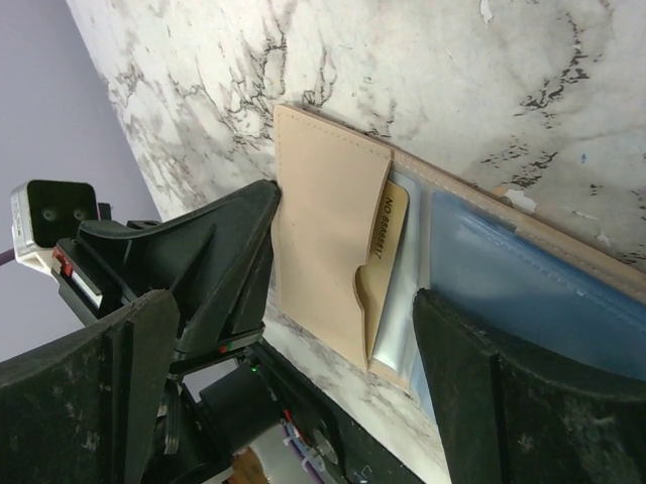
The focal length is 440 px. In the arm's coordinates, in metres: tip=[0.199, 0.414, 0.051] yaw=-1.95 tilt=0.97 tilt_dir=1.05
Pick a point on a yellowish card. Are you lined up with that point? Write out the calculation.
Yellowish card: pixel (384, 252)
Spot straight below the gripper: (361, 263)
Gap right in the image ~ 0.006 m
Gap up in the image ~ 0.008 m
Image right, in the arm's axes = (cos(yaw), sin(yaw)) = (cos(-1.95), sin(-1.95)) = (-0.370, -0.929)
Image up, in the arm's axes = (-sin(yaw), cos(yaw)) = (0.929, -0.370)
Move = gap right * image right + gap up * image up = 0.006 * (-0.370, -0.929) + 0.008 * (0.929, -0.370) = (0.005, -0.009) m
New position = tip + move = (0.199, 0.414) + (0.005, -0.009) = (0.204, 0.405) m
Distance to move = sqrt(0.005**2 + (-0.009)**2) = 0.010 m
Lined up (within 0.02 m)? 0.010 < 0.02, so yes
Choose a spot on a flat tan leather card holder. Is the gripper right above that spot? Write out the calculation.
Flat tan leather card holder: pixel (328, 232)
Spot straight below the gripper: (361, 263)
Gap right in the image ~ -0.019 m
Gap up in the image ~ 0.002 m
Image right, in the arm's axes = (cos(yaw), sin(yaw)) = (cos(-1.95), sin(-1.95)) = (-0.370, -0.929)
Image up, in the arm's axes = (-sin(yaw), cos(yaw)) = (0.929, -0.370)
Move = gap right * image right + gap up * image up = -0.019 * (-0.370, -0.929) + 0.002 * (0.929, -0.370) = (0.009, 0.017) m
New position = tip + move = (0.199, 0.414) + (0.009, 0.017) = (0.208, 0.431) m
Distance to move = sqrt(0.009**2 + 0.017**2) = 0.019 m
Lined up (within 0.02 m)? 0.019 < 0.02, so yes
